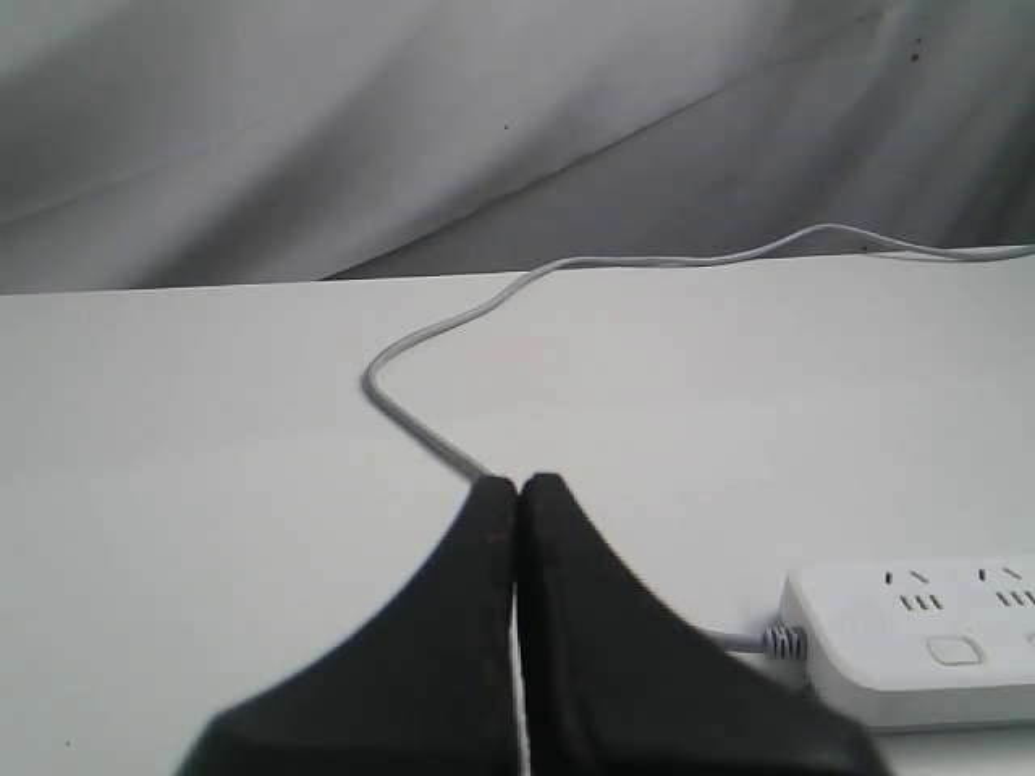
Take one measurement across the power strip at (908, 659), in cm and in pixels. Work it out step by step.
True size ≈ 6.5 cm
Edges: (905, 561), (911, 729)
Apparent size = √((911 - 905)² + (729 - 561)²) = 168 px
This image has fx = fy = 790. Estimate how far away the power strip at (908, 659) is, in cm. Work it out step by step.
Depth = focal length × true size / apparent size = 790 × 6.5 / 168 = 30.6 cm
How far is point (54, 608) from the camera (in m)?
0.365
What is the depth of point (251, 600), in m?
0.369
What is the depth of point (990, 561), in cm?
33.6
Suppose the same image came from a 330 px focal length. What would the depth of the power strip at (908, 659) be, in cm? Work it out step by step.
Depth = focal length × true size / apparent size = 330 × 6.5 / 168 = 12.8 cm
